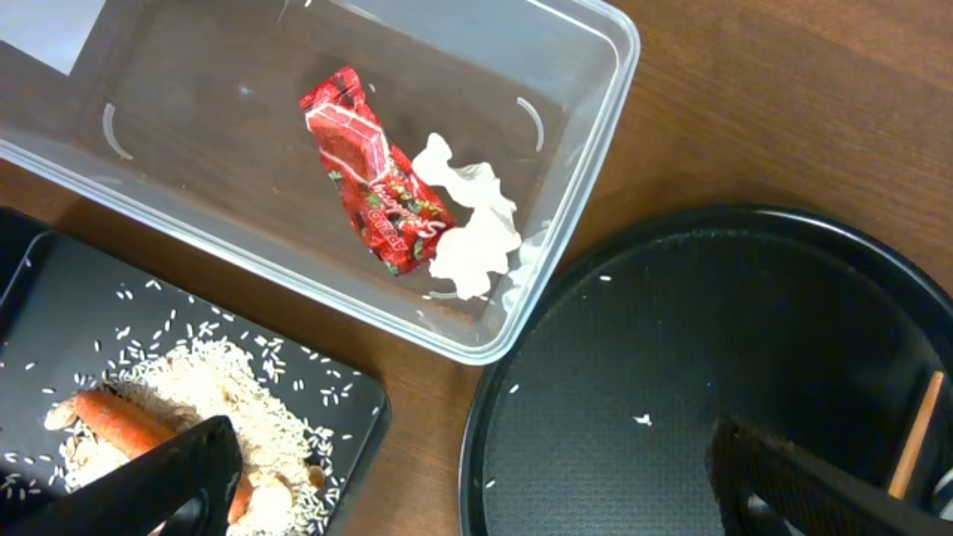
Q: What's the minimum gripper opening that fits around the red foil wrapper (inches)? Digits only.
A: 1.8
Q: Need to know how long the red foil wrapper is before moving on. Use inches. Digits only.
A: 5.1
